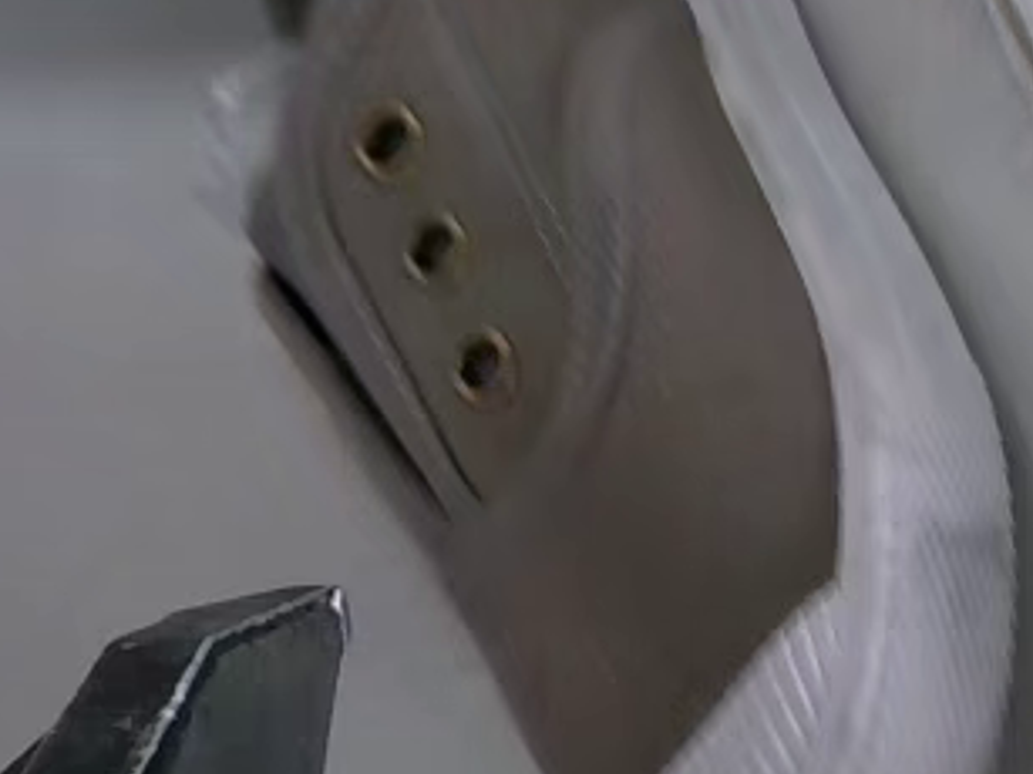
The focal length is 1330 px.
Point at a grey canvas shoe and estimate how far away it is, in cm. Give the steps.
Pixel: (583, 237)
Edge pixels: (402, 496), (916, 253)
Span in pixels = √((916 − 402)² + (496 − 253)²) = 569 px
Real span ≈ 6.1 cm
Distance = focal length × real span ÷ span in pixels = 1330 × 6.1 ÷ 569 = 14.3 cm
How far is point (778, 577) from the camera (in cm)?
12.3
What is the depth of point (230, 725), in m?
0.08
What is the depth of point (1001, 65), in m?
0.12
